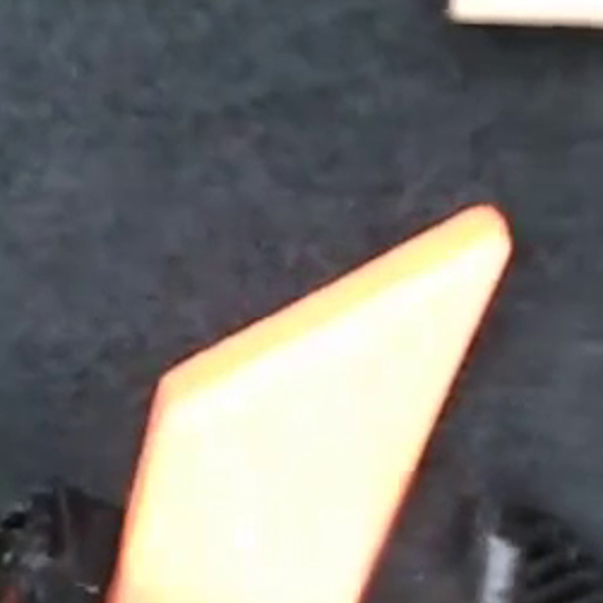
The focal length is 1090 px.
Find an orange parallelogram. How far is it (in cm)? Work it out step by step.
Position in the image: (289, 436)
Edge pixels: (153, 416), (393, 520)
Span in pixels = √((393 − 153)² + (520 − 416)²) = 262 px
Real span ≈ 2.6 cm
Distance from the camera = focal length × real span ÷ span in pixels = 1090 × 2.6 ÷ 262 = 10.8 cm
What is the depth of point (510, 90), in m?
0.091
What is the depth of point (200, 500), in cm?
10.9
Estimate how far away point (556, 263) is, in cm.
9.7
